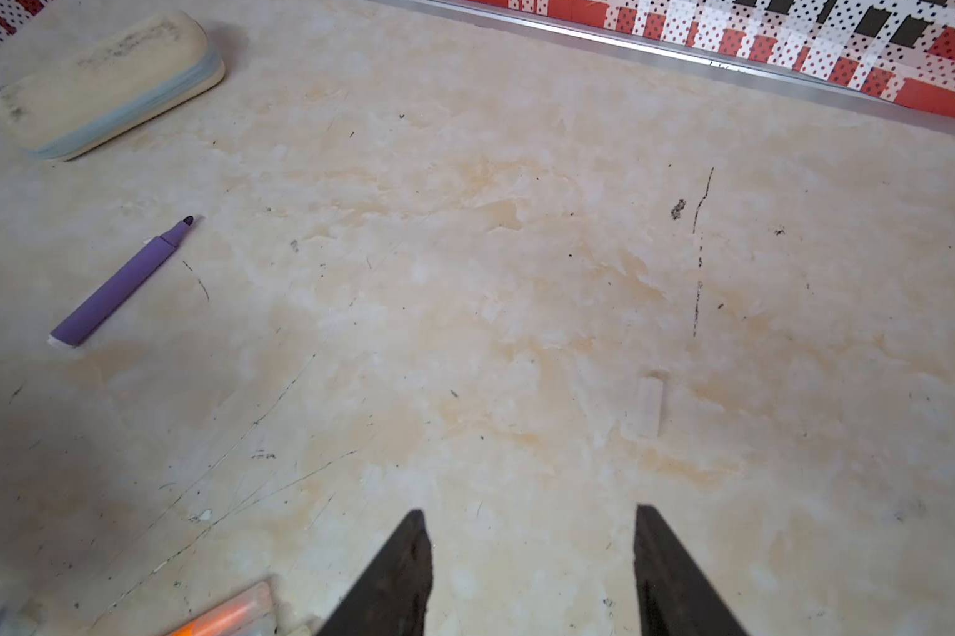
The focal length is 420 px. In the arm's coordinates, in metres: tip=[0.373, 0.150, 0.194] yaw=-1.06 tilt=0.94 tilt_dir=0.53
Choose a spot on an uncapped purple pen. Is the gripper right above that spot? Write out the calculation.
Uncapped purple pen: pixel (124, 283)
Spot straight below the gripper: (540, 533)
Error right in the image ≈ -0.319 m
Error up in the image ≈ 0.156 m
Image right, in the arm's axes = (cos(yaw), sin(yaw)) = (cos(-1.06), sin(-1.06)) = (0.489, -0.872)
Image up, in the arm's axes = (-sin(yaw), cos(yaw)) = (0.872, 0.489)
Move = error right × image right + error up × image up = -0.319 × (0.489, -0.872) + 0.156 × (0.872, 0.489) = (-0.020, 0.354) m
New position = tip + move = (0.373, 0.150) + (-0.020, 0.354) = (0.353, 0.504) m
Distance to move = √((-0.020)² + 0.354²) = 0.355 m
Lined up (within 0.02 m)? 0.355 ≥ 0.02, so no
